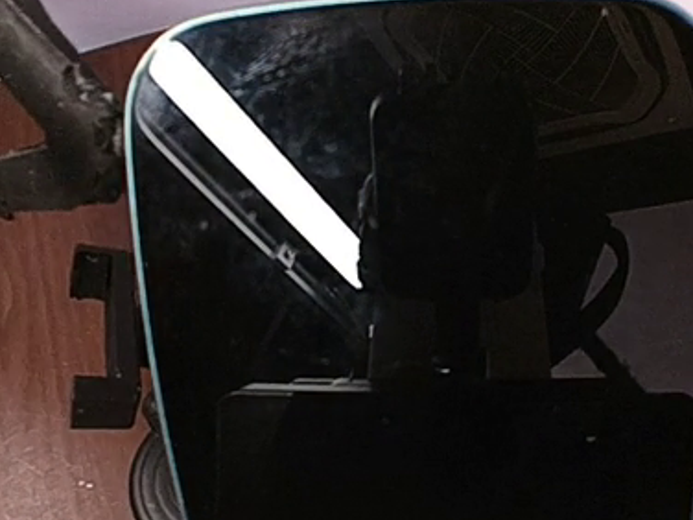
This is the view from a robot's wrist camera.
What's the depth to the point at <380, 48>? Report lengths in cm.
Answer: 6.5 centimeters
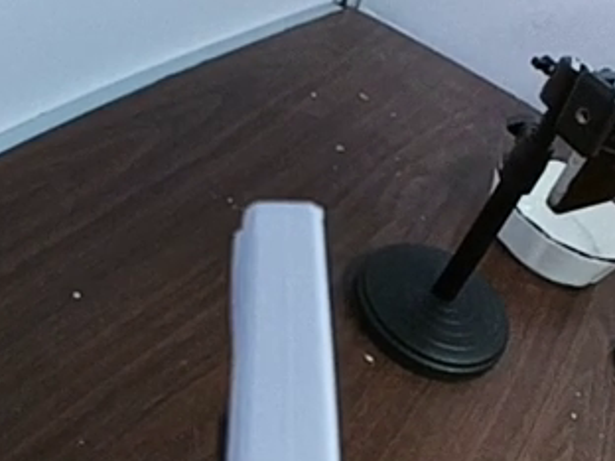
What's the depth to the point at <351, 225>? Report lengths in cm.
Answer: 49.4 centimeters
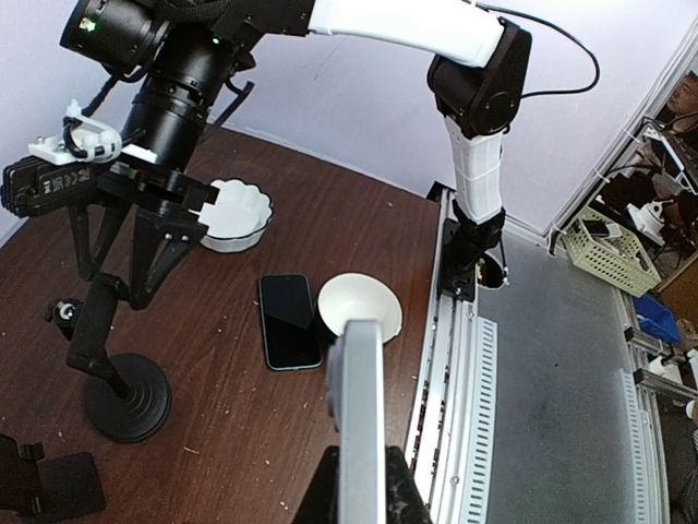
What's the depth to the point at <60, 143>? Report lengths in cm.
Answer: 14.4 centimeters
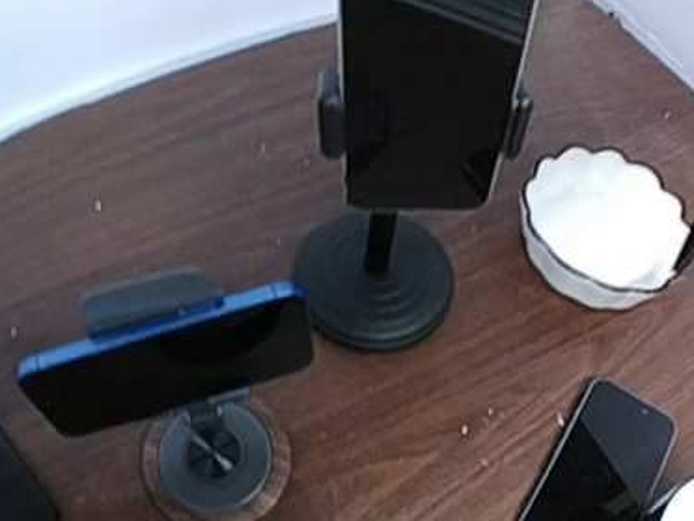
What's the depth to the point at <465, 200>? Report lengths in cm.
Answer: 30.3 centimeters
